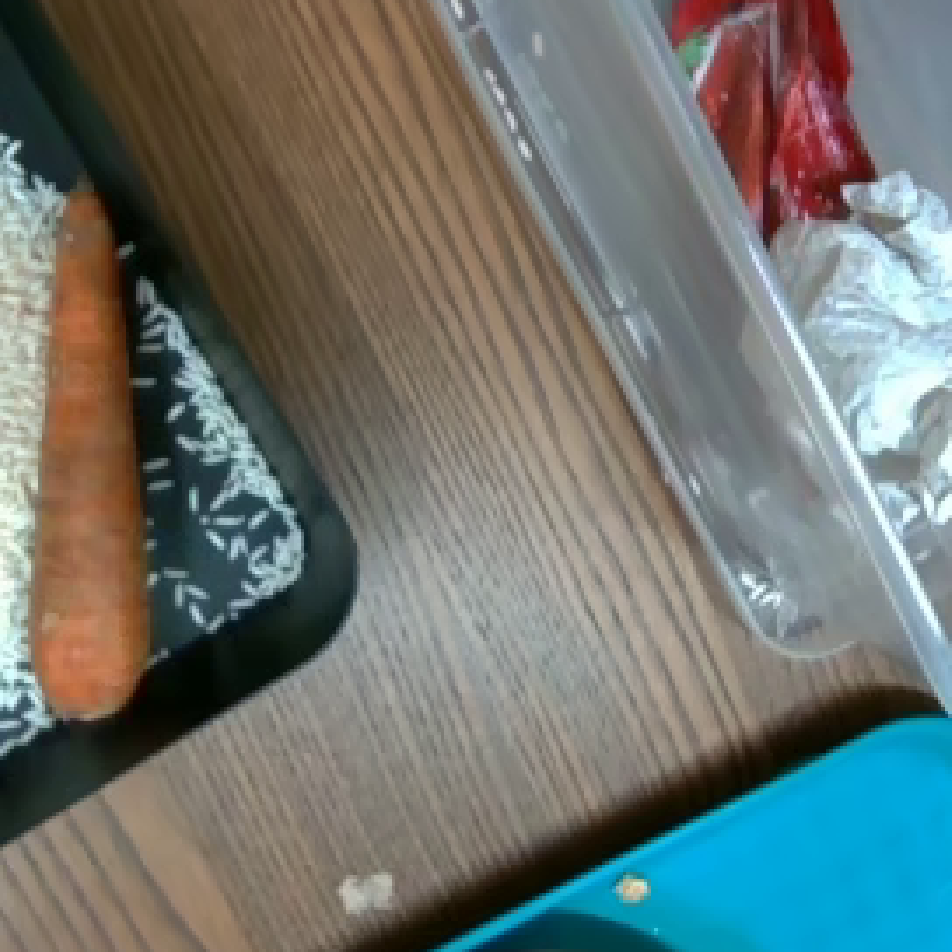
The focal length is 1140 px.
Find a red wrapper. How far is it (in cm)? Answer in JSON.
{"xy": [754, 15], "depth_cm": 29.0}
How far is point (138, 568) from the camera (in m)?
0.272
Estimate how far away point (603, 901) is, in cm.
33.6
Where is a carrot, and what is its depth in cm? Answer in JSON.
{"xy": [92, 568], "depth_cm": 26.5}
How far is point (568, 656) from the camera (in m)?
0.327
